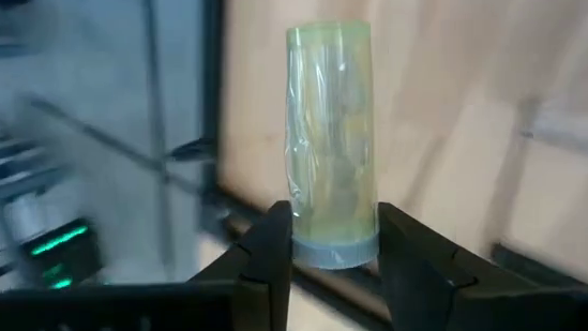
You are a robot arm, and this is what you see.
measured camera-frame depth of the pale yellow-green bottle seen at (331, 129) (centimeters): 9.2
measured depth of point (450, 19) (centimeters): 24.1
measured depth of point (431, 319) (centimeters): 7.1
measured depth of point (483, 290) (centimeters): 5.6
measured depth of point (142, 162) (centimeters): 209.8
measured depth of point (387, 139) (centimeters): 30.2
